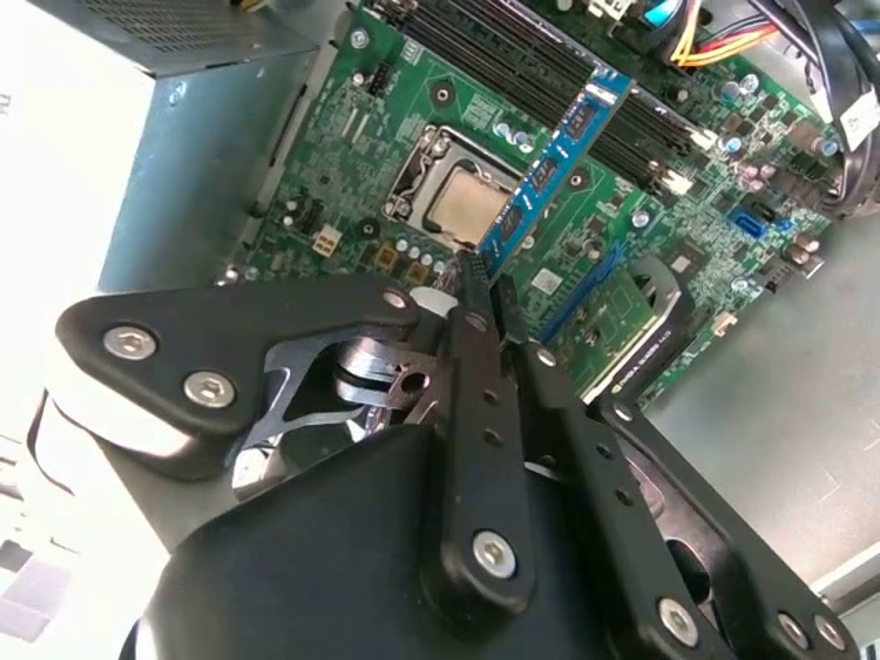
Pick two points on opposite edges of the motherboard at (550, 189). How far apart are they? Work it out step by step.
True size ≈ 25.5 cm
Opposite edges: (308, 109), (811, 276)
Apparent size = √((811 - 308)² + (276 - 109)²) = 530 px
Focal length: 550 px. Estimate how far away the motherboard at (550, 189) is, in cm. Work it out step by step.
Depth = focal length × true size / apparent size = 550 × 25.5 / 530 = 26.5 cm
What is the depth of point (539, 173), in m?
0.16
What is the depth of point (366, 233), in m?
0.28
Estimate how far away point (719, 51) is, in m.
0.20
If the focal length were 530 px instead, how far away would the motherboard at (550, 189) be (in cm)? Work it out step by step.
Depth = focal length × true size / apparent size = 530 × 25.5 / 530 = 25.5 cm
